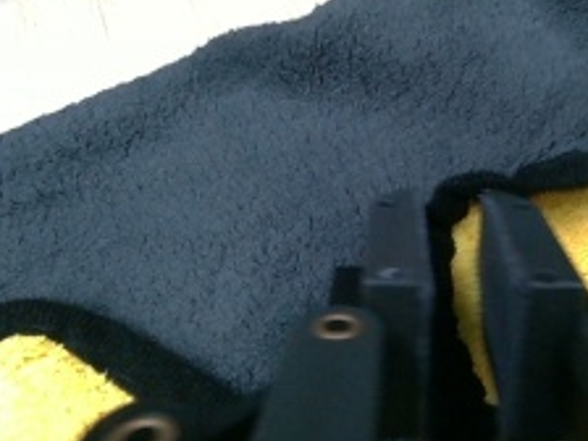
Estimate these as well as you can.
Pixel (x=269, y=171) is how far from the camera?
A) 20.4 centimeters
B) 13.3 centimeters
B
what depth is pixel (x=227, y=19) at
A) 36.0 centimeters
B) 16.9 centimeters
C) 76.4 centimeters
B
Depth reading at pixel (x=171, y=19)?
A) 8.6 centimeters
B) 35.1 centimeters
C) 17.3 centimeters
D) 4.2 centimeters
C
